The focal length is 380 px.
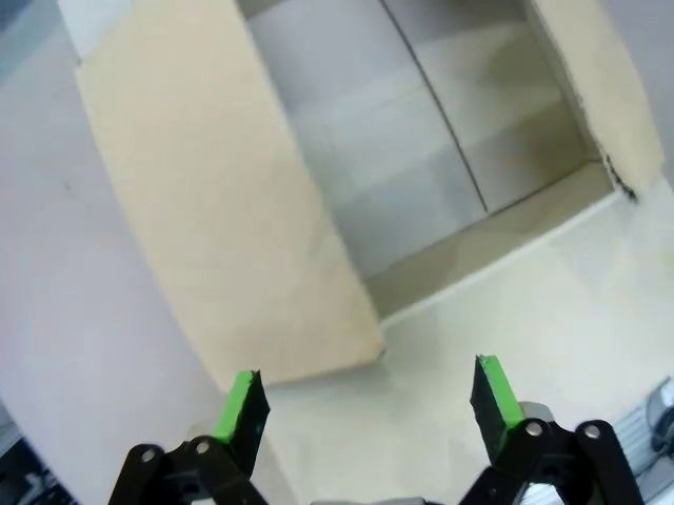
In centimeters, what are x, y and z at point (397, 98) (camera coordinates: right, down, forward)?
(5.0, -13.3, 29.7)

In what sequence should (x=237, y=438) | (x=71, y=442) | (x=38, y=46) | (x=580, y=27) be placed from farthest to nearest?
(x=71, y=442) > (x=38, y=46) > (x=580, y=27) > (x=237, y=438)

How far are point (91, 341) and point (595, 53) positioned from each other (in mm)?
494

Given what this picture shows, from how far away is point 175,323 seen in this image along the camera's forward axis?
33.7 cm

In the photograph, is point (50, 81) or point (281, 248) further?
point (50, 81)

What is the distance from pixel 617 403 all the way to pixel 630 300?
72 mm

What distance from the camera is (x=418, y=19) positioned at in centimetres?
27.9

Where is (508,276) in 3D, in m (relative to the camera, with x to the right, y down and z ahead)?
(0.107, 0.011, 0.224)

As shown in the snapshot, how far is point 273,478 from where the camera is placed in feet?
1.23

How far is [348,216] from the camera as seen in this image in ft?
1.03

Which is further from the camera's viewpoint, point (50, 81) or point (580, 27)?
point (50, 81)

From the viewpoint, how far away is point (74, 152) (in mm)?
303

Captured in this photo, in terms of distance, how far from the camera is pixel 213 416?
35.6 cm

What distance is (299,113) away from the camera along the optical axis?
29.9 centimetres

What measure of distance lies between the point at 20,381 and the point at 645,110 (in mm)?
708

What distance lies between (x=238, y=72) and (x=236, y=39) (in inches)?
0.67

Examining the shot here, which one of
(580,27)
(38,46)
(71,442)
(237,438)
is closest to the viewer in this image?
(237,438)

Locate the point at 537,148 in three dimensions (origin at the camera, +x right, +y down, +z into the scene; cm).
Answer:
(18.0, -9.8, 30.1)

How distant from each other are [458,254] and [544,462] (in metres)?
0.20

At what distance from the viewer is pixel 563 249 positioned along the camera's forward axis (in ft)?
0.72

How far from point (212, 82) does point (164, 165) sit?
0.179 feet

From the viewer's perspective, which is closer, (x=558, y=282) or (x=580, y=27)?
(x=580, y=27)

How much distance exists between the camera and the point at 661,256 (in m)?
0.20
